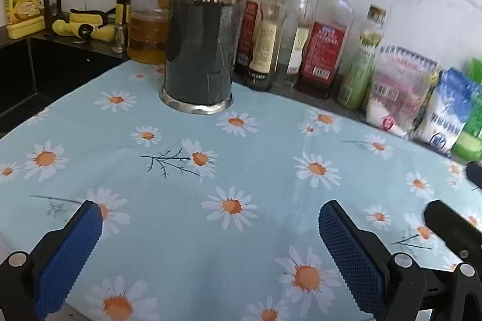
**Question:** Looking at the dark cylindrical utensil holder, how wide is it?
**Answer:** 9.7 cm

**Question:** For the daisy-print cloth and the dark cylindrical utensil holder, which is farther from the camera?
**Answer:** the dark cylindrical utensil holder

